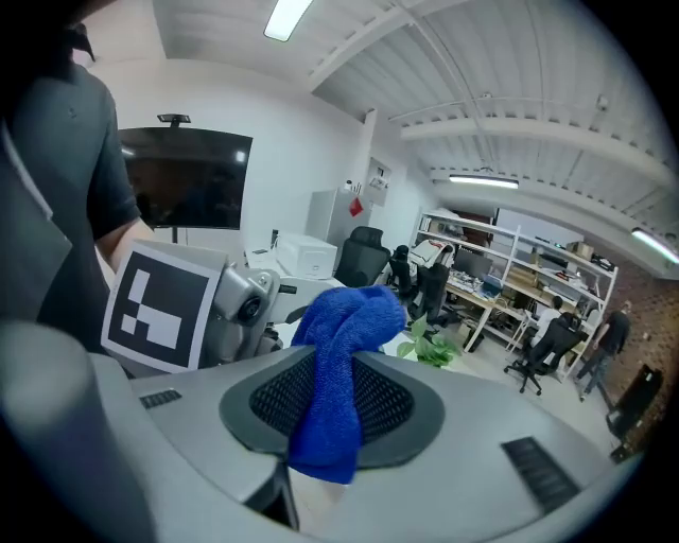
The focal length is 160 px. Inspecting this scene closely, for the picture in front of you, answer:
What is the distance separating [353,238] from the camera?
1.528 meters

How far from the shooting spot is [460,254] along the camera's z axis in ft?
7.372

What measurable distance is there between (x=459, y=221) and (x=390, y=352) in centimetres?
318.3

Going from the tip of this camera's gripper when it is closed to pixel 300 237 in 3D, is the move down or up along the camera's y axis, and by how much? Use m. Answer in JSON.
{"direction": "up", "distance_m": 0.307}

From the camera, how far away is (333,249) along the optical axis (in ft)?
3.619

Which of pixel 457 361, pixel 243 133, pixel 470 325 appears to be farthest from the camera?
pixel 470 325

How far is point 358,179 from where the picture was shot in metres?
1.936

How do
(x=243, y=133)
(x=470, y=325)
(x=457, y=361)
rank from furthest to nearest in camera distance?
(x=470, y=325) > (x=457, y=361) > (x=243, y=133)

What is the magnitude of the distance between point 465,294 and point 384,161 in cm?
211.6

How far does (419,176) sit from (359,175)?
171.9 cm

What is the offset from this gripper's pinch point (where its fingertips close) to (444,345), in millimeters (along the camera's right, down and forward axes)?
(341, 184, 304)

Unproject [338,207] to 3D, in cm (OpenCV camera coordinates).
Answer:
(3.1, -58.6, 146.8)

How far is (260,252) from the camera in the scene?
1477 mm

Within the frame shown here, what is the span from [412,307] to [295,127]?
2.410 metres

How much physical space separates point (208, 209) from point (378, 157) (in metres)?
2.087

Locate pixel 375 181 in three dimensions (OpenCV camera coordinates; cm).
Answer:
(54.1, -119.7, 201.3)

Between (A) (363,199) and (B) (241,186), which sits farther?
(A) (363,199)

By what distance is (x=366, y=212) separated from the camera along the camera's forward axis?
1.656 metres

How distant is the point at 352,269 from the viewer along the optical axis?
1.506 m

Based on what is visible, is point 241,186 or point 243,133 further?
point 243,133

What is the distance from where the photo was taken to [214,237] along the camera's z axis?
1315 millimetres

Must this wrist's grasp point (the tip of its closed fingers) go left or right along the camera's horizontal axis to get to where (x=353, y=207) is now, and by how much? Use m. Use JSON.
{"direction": "right", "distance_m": 0.189}

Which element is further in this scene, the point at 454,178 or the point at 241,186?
the point at 454,178

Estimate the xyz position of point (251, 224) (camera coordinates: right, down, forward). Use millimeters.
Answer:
(-877, -465, 1533)

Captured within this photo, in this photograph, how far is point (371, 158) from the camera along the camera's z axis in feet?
6.047

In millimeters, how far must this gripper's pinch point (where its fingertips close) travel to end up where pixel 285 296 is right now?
45

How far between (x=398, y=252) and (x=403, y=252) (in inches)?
3.74
